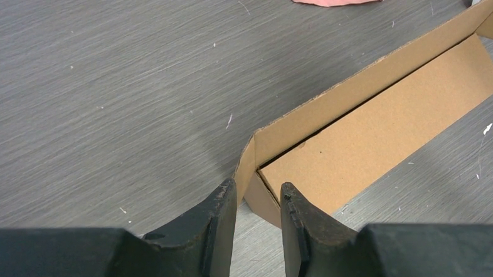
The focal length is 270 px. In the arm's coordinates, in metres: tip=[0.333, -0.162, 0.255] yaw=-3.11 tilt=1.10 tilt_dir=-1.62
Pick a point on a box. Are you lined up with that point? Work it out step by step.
Box: at (345, 137)
Spot straight below the gripper: (233, 202)
Error right in the picture ≈ 0.077 m
Error up in the picture ≈ 0.044 m
Picture right, in the arm's axes = (cos(yaw), sin(yaw)) = (cos(-3.11), sin(-3.11)) = (-1.000, -0.032)
Picture up, in the arm's axes = (-sin(yaw), cos(yaw)) = (0.032, -1.000)
Move = error right × picture right + error up × picture up = 0.077 × (-1.000, -0.032) + 0.044 × (0.032, -1.000) = (-0.076, -0.046) m
Target = tip + move = (0.333, -0.162) + (-0.076, -0.046) = (0.257, -0.208) m
Distance to move = √((-0.076)² + (-0.046)²) = 0.089 m
Lined up (within 0.02 m)? 0.089 ≥ 0.02, so no
